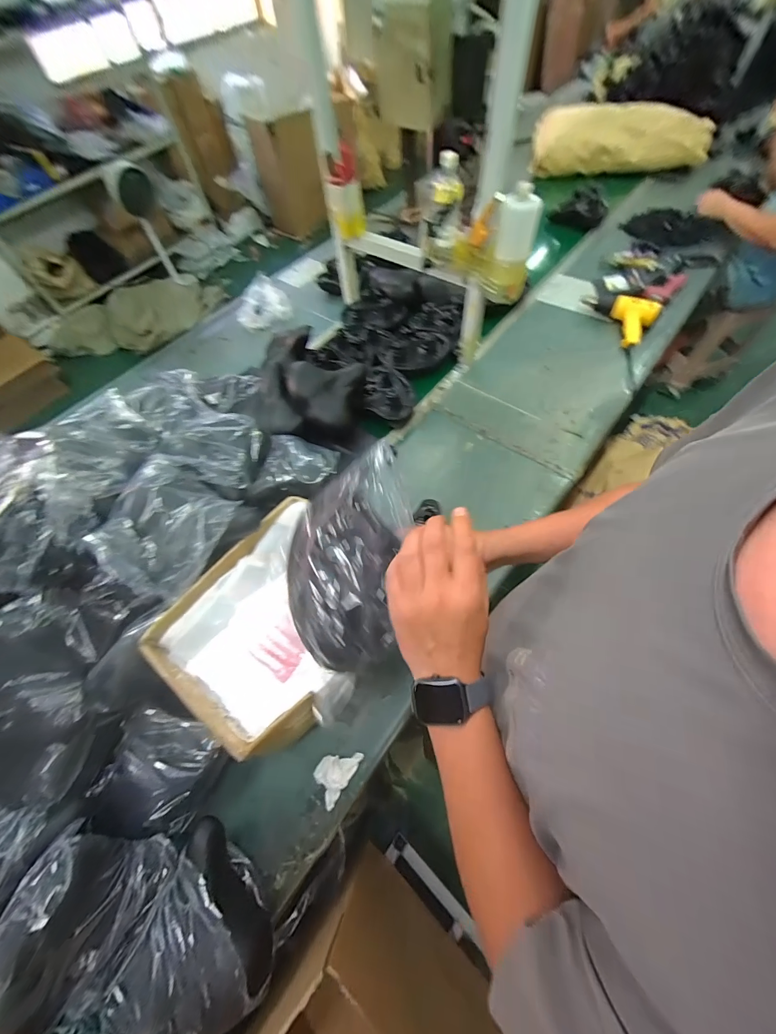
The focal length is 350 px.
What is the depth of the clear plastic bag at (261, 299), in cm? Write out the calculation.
Edges: (262, 274), (262, 331)
Physical size parallel to the image plane ~ 24.2 cm
Apparent size = 331 - 274 = 57 px
Depth = focal length * physical size / apparent size = 350 * 24.2 / 57 = 148.6 cm
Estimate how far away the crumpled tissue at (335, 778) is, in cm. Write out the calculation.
Edges: (362, 753), (326, 809)
Physical size parallel to the image plane ~ 13.8 cm
Apparent size = sqrt((362 - 326)**2 + (809 - 753)**2) = 67 px
Depth = focal length * physical size / apparent size = 350 * 13.8 / 67 = 72.1 cm
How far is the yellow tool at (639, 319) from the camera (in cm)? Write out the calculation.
Edges: (626, 295), (626, 349)
Physical size parallel to the image plane ~ 20.1 cm
Apparent size = 349 - 295 = 54 px
Depth = focal length * physical size / apparent size = 350 * 20.1 / 54 = 130.3 cm
